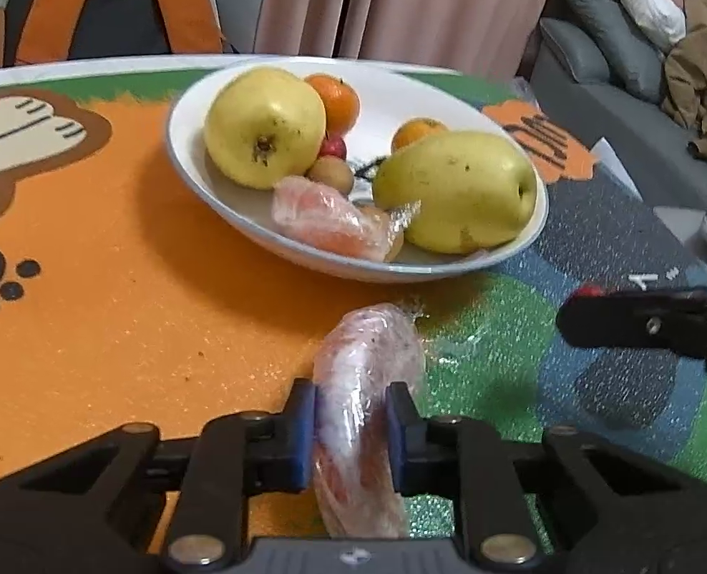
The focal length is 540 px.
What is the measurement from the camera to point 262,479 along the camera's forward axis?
102 millimetres

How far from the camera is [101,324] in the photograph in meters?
0.20

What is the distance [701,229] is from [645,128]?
2.566 feet

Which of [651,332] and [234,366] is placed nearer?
[651,332]

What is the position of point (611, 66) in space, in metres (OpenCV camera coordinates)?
(0.989, -0.836, 1.738)

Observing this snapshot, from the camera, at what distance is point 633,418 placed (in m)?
0.23

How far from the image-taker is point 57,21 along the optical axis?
1.627 ft

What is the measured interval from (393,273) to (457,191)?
53 mm

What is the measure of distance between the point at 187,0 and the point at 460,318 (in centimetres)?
54.3

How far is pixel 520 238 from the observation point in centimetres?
24.8

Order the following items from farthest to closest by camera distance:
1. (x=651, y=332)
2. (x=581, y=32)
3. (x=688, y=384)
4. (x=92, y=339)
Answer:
1. (x=581, y=32)
2. (x=688, y=384)
3. (x=92, y=339)
4. (x=651, y=332)

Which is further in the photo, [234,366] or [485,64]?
[485,64]

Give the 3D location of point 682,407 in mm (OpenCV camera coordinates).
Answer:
(175, 66, 240)

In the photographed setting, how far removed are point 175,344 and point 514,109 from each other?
15.41 inches

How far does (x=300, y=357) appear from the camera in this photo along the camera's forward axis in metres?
0.21

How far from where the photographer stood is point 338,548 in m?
0.06

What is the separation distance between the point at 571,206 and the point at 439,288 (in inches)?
6.23

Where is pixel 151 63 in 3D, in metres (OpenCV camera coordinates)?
(-0.164, -0.180, 0.382)

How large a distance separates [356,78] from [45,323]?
0.828 ft

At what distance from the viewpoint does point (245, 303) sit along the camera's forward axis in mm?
230

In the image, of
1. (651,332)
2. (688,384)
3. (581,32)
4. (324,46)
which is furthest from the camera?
(581,32)

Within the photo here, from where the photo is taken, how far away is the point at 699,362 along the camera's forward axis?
10.59 inches

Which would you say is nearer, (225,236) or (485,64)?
(225,236)
